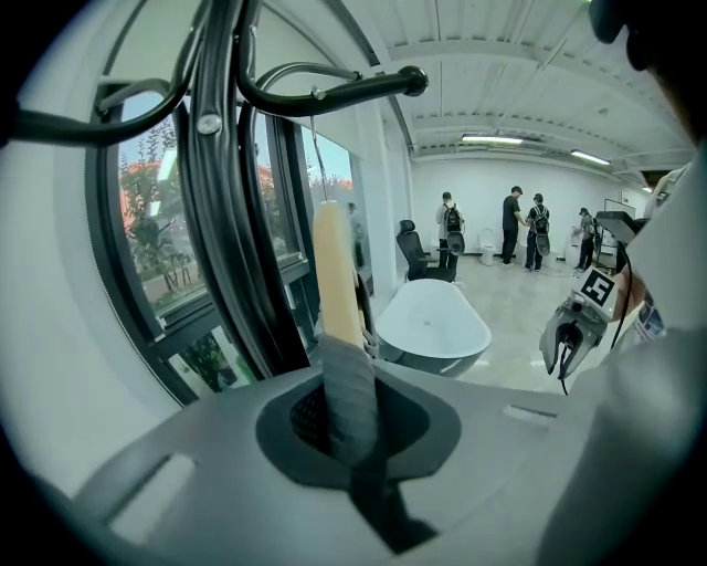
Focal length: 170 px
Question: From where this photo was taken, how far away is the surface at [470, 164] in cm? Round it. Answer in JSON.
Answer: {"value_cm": 270}

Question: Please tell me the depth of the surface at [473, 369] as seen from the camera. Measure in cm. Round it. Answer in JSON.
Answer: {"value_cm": 118}

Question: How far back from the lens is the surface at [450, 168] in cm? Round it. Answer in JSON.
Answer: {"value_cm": 290}

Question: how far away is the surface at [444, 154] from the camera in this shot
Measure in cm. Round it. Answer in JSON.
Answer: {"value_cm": 280}

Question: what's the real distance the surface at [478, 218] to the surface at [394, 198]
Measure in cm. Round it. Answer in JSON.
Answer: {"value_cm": 247}

